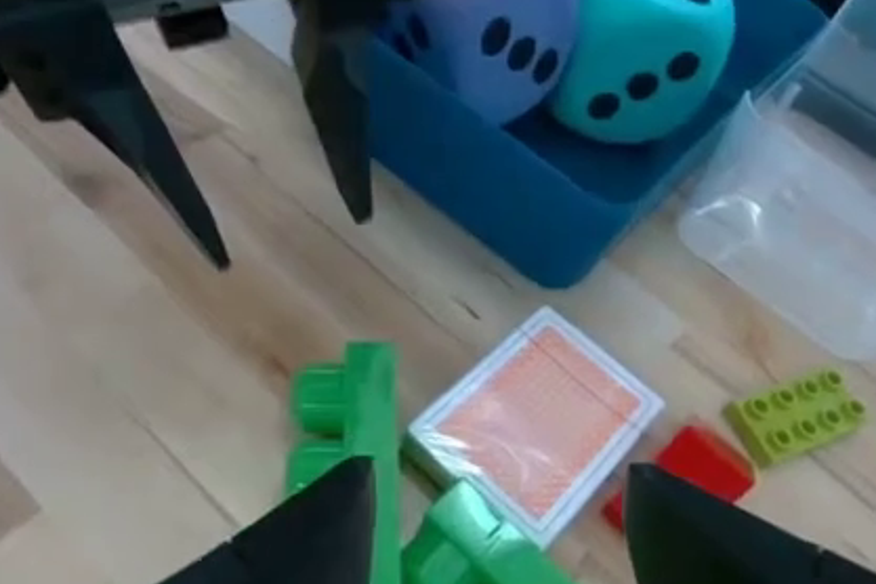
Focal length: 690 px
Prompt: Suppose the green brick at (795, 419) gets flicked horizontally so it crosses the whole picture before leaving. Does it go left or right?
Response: left

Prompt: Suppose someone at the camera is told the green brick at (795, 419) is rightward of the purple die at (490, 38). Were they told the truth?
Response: yes

